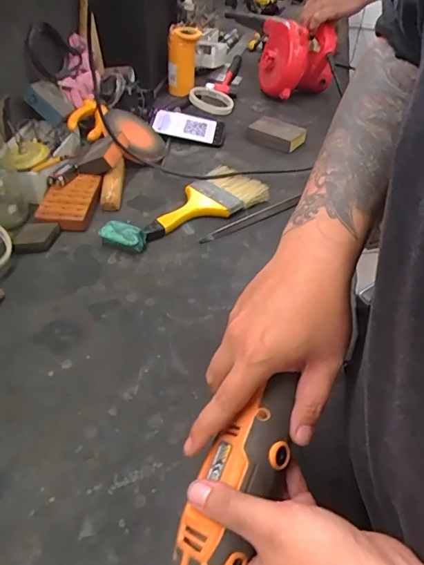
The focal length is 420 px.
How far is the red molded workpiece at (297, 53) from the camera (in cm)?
98.8
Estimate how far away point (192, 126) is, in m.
0.851
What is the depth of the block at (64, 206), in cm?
66.2
